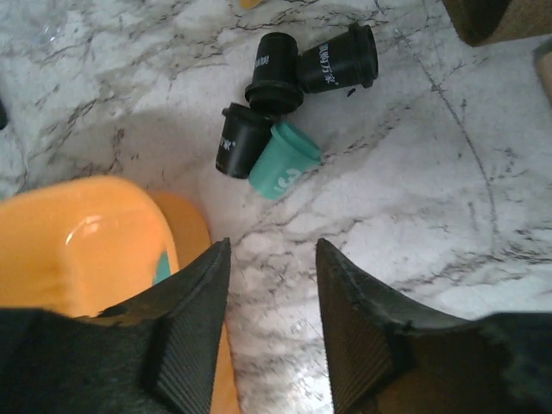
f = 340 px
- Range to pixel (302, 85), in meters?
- Somewhere near 0.204m.
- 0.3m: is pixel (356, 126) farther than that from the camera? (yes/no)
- No.
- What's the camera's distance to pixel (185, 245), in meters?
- Close to 0.198m.
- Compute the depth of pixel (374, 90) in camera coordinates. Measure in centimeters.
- Maybe 21.1cm.
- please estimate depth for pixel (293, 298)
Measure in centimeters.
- About 23.3cm from the camera.
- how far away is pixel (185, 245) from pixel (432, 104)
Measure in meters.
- About 0.169m.
